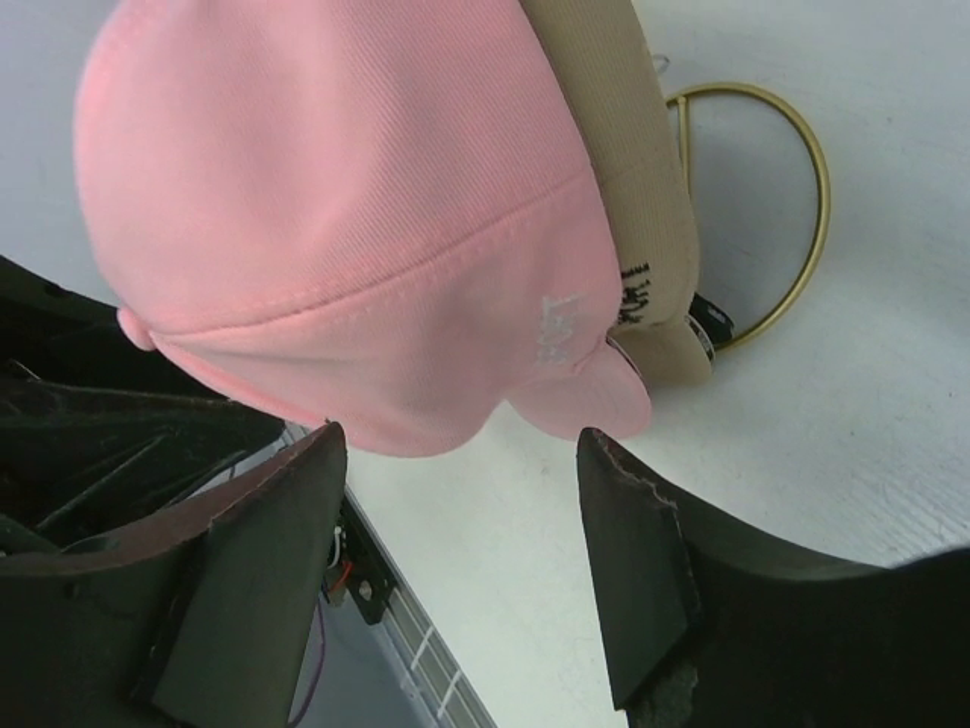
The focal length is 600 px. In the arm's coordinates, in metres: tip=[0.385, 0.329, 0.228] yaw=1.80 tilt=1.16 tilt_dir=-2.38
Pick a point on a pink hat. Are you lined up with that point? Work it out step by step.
Pink hat: pixel (341, 203)
Where the gripper would land, going straight down: (797, 417)
Gap right in the image ≈ 0.007 m, ignoring height (the point only appears left of the landing spot because of the viewpoint)
Gap up in the image ≈ 0.051 m
Image right, in the arm's axes = (cos(yaw), sin(yaw)) = (cos(1.80), sin(1.80)) = (-0.227, 0.974)
Image up, in the arm's axes = (-sin(yaw), cos(yaw)) = (-0.974, -0.227)
Move = gap right × image right + gap up × image up = 0.007 × (-0.227, 0.974) + 0.051 × (-0.974, -0.227) = (-0.051, -0.005) m
New position = tip + move = (0.385, 0.329) + (-0.051, -0.005) = (0.334, 0.324) m
Distance to move = √((-0.051)² + (-0.005)²) = 0.051 m
Lined up (within 0.02 m)? 0.051 ≥ 0.02, so no
